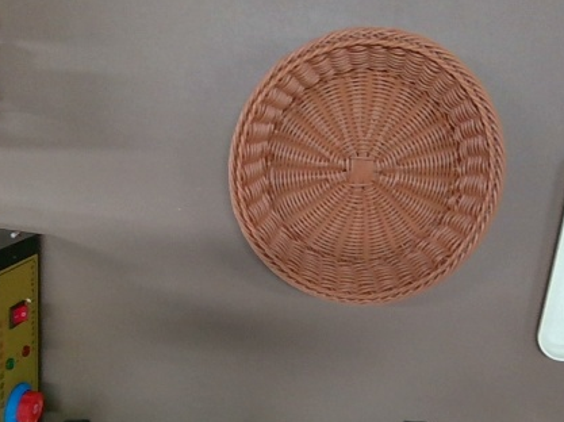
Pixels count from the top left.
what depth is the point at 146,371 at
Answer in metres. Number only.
0.674

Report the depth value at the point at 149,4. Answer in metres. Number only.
0.602

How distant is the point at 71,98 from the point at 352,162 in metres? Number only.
0.333

